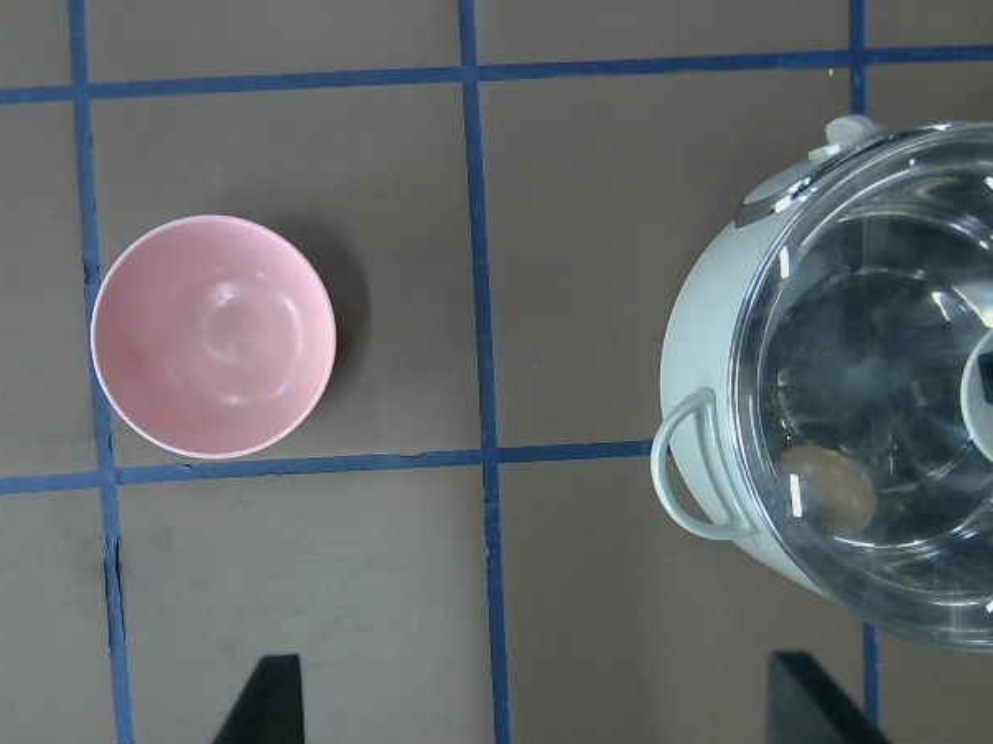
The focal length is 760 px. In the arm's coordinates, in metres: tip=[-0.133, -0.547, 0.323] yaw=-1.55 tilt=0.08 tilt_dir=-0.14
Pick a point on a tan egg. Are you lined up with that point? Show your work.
Tan egg: at (830, 486)
Spot straight below the gripper: (484, 474)
Error right in the picture ≈ 0.187 m
Error up in the picture ≈ -0.001 m
Picture right, in the arm's axes = (cos(yaw), sin(yaw)) = (cos(-1.55), sin(-1.55)) = (0.021, -1.000)
Picture up, in the arm's axes = (-sin(yaw), cos(yaw)) = (1.000, 0.021)
Move = error right × picture right + error up × picture up = 0.187 × (0.021, -1.000) + (-0.001) × (1.000, 0.021) = (0.003, -0.187) m
Goal = tip + move = (-0.133, -0.547) + (0.003, -0.187) = (-0.130, -0.734) m
Length of the move = √(0.003² + (-0.187)²) = 0.187 m
Lined up (within 0.02 m)? 0.187 ≥ 0.02, so no
